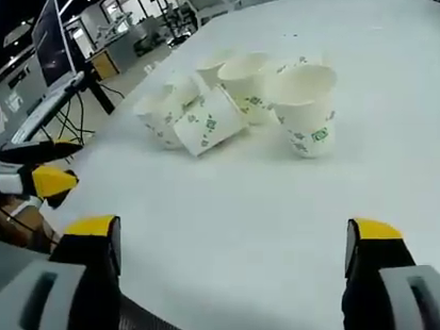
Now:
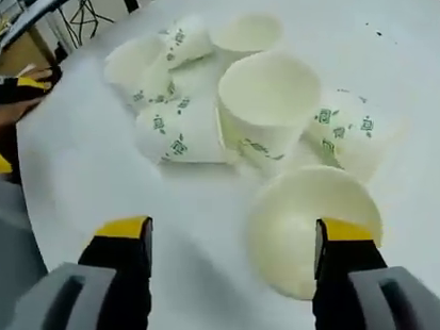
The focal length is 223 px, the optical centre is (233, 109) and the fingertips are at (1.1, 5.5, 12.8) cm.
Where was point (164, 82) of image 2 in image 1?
[180, 107]
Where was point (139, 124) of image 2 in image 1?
[177, 129]
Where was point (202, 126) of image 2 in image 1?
[222, 105]
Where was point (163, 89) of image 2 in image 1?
[181, 111]
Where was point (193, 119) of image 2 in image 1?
[213, 103]
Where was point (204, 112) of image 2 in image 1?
[219, 98]
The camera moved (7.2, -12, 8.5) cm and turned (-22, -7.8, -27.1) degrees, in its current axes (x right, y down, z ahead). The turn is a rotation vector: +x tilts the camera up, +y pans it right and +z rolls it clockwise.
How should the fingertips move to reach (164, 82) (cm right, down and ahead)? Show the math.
Same point in image 1: (180, 107)
Lens distortion: small
With the camera's turn undone = (180, 107) rotated by (22, 7.8, 27.1) degrees = (235, 1)
Parallax in y = 1 - 82 = -81 px
Pixels from centre = 1 - 109 = -108 px
Depth = (focal length * move down - pixels from centre * move ahead) / parallax = (223 * (-12) - (-108) * 8.5) / (-81) = (-2676 - (-918)) / (-81) = -1758 / (-81) = 21.7 cm
Right of the camera: about -7.0 cm
Down from the camera: about -2.7 cm
From the fingertips = (right, down, depth) - fingertips = (-7.0, -2.7, 21.7) - (1.1, 5.5, 12.8) = (-8.1, -8.2, 8.9) cm
If I closed now, would that point be between the fingertips? no
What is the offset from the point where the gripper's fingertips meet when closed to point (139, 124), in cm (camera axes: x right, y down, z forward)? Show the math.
Same point in image 1: (177, 129)
Lens distortion: small
With the camera's turn undone = (177, 129) rotated by (22, 7.8, 27.1) degrees = (223, 23)
Parallax in y = 23 - 124 = -101 px
Pixels from centre = 23 - 109 = -86 px
Depth = (focal length * move down - pixels from centre * move ahead) / parallax = (223 * (-12) - (-86) * 8.5) / (-101) = (-2676 - (-731)) / (-101) = -1945 / (-101) = 19.3 cm
Right of the camera: about -8.8 cm
Down from the camera: about 1.4 cm
From the fingertips = (right, down, depth) - fingertips = (-8.8, 1.4, 19.3) - (1.1, 5.5, 12.8) = (-9.9, -4.1, 6.5) cm
If I closed now, would that point be between the fingertips? no
